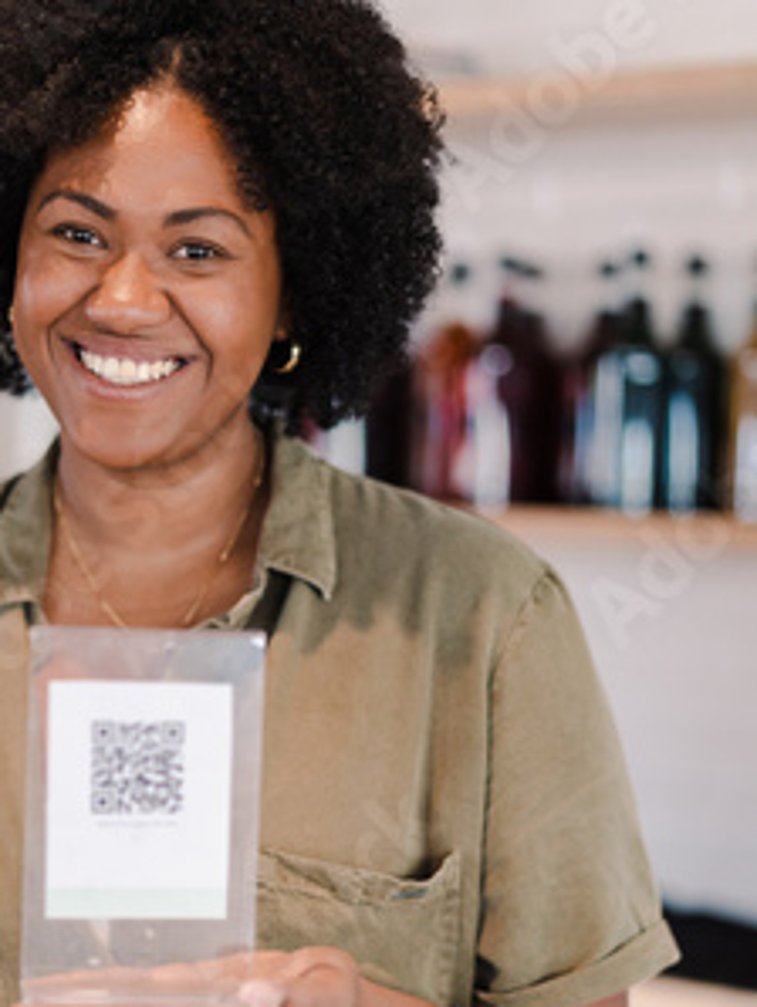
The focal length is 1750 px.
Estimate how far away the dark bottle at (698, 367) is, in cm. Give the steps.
Edges: (699, 256), (690, 513)
Actual size ≈ 37.5 cm
Apparent size = sqrt((699 - 690)^2 + (513 - 256)^2) = 257 px
Distance = focal length * actual size / apparent size = 1750 * 37.5 / 257 = 255.4 cm
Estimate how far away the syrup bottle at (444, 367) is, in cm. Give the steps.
Edges: (455, 260), (431, 496)
Actual size ≈ 37.3 cm
Apparent size = sqrt((455 - 431)^2 + (496 - 260)^2) = 237 px
Distance = focal length * actual size / apparent size = 1750 * 37.3 / 237 = 275.4 cm
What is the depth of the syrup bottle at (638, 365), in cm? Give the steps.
Edges: (643, 249), (640, 513)
Actual size ≈ 38.7 cm
Apparent size = sqrt((643 - 640)^2 + (513 - 249)^2) = 264 px
Distance = focal length * actual size / apparent size = 1750 * 38.7 / 264 = 256.5 cm
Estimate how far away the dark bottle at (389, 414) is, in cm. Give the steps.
Edges: (405, 356), (398, 487)
Actual size ≈ 21.0 cm
Apparent size = sqrt((405 - 398)^2 + (487 - 356)^2) = 131 px
Distance = focal length * actual size / apparent size = 1750 * 21.0 / 131 = 280.5 cm
